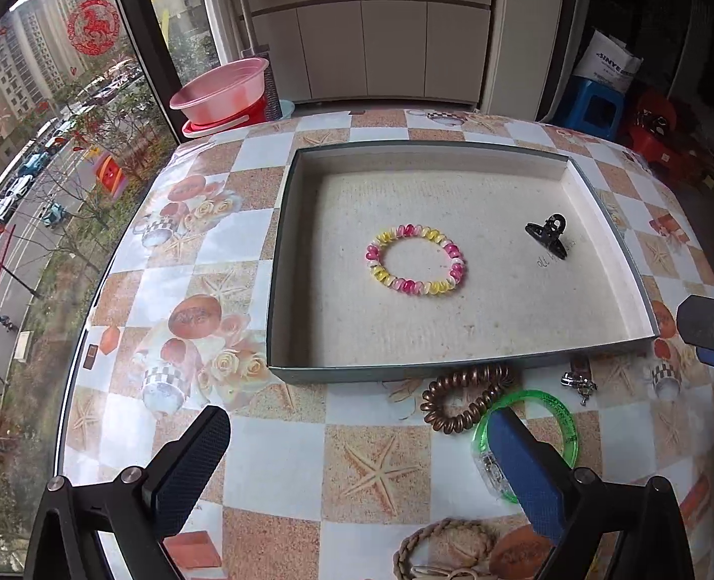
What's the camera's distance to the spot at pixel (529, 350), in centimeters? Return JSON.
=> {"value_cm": 19.4}
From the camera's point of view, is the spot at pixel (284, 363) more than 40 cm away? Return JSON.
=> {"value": false}
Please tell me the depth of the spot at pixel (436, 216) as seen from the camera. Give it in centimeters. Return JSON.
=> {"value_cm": 25.9}
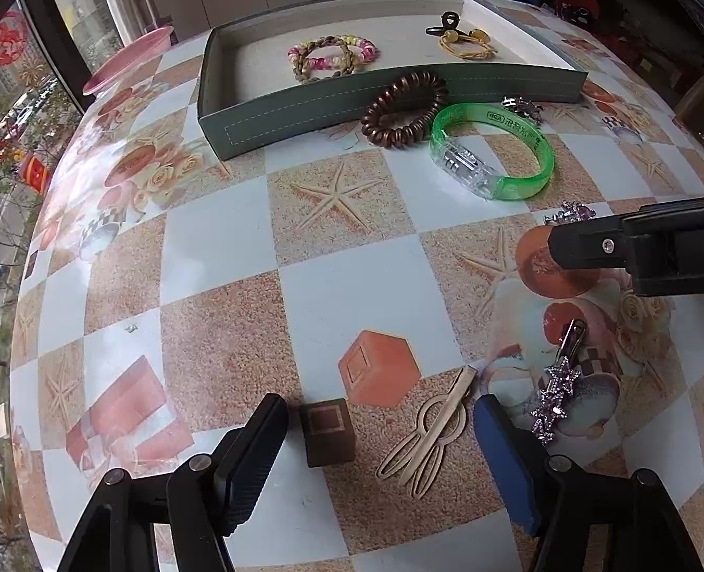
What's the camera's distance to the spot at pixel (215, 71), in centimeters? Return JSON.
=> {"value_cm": 21.7}
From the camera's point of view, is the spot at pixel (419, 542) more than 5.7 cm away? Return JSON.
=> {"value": true}
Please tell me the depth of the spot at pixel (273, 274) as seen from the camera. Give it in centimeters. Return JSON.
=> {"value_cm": 14.5}
